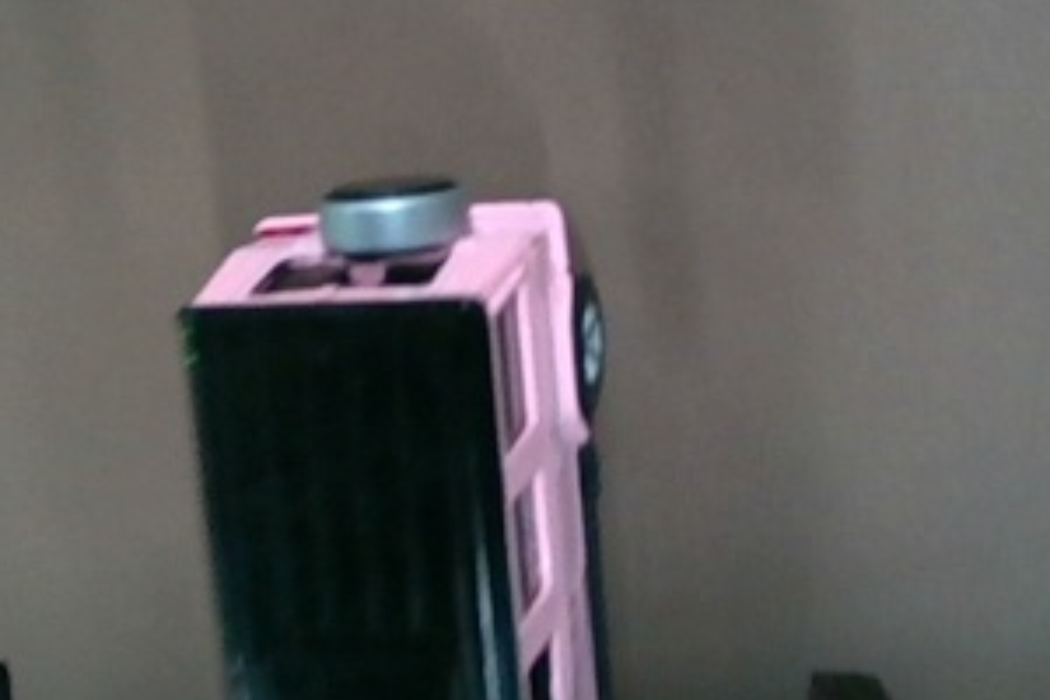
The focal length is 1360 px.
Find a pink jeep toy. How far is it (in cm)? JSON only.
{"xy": [400, 344], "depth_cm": 16.2}
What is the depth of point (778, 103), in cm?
20.6
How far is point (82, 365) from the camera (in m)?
0.233
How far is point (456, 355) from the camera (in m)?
0.161
